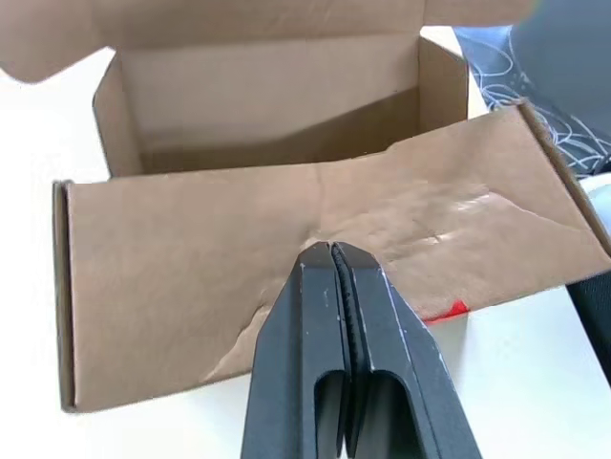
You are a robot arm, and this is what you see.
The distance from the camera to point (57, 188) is 4 in.
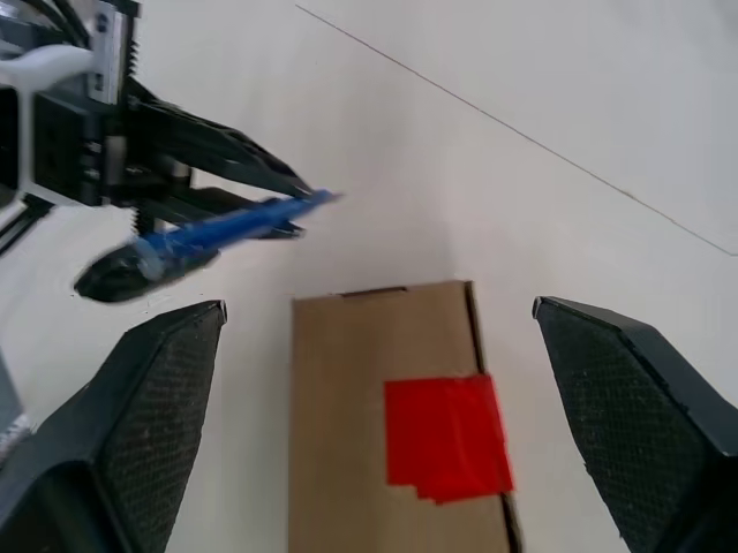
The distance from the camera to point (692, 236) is 11 in.
